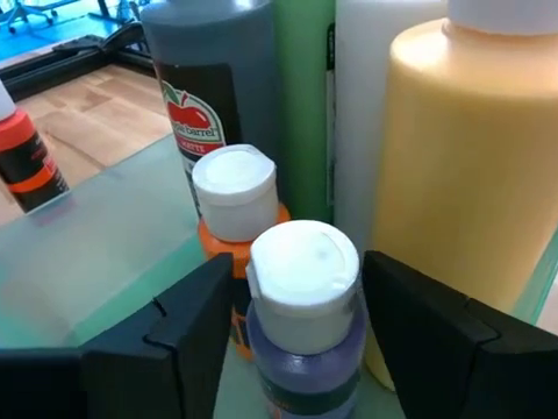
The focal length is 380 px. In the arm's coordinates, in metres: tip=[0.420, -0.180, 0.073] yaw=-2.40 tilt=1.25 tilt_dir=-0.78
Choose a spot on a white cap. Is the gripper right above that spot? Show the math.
White cap: at (301, 279)
Going straight down, the gripper lands at: (307, 269)
Error right in the picture ≈ -0.001 m
Error up in the picture ≈ -0.019 m
Picture right, in the arm's axes = (cos(yaw), sin(yaw)) = (cos(-2.40), sin(-2.40)) = (-0.737, -0.675)
Picture up, in the arm's axes = (-sin(yaw), cos(yaw)) = (0.675, -0.737)
Move = error right × picture right + error up × picture up = -0.001 × (-0.737, -0.675) + (-0.019) × (0.675, -0.737) = (-0.012, 0.015) m
New position = tip + move = (0.420, -0.180) + (-0.012, 0.015) = (0.408, -0.165) m
Distance to move = √((-0.012)² + 0.015²) = 0.019 m
Lined up (within 0.02 m)? 0.019 < 0.02, so yes
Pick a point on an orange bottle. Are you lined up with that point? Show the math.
Orange bottle: at (236, 191)
Going straight down, the gripper lands at: (307, 269)
Error right in the picture ≈ -0.018 m
Error up in the picture ≈ 0.017 m
Picture right, in the arm's axes = (cos(yaw), sin(yaw)) = (cos(-2.40), sin(-2.40)) = (-0.737, -0.675)
Picture up, in the arm's axes = (-sin(yaw), cos(yaw)) = (0.675, -0.737)
Move = error right × picture right + error up × picture up = -0.018 × (-0.737, -0.675) + 0.017 × (0.675, -0.737) = (0.025, 0.000) m
New position = tip + move = (0.420, -0.180) + (0.025, 0.000) = (0.445, -0.180) m
Distance to move = √(0.025² + 0.000²) = 0.025 m
Lined up (within 0.02 m)? 0.025 ≥ 0.02, so no
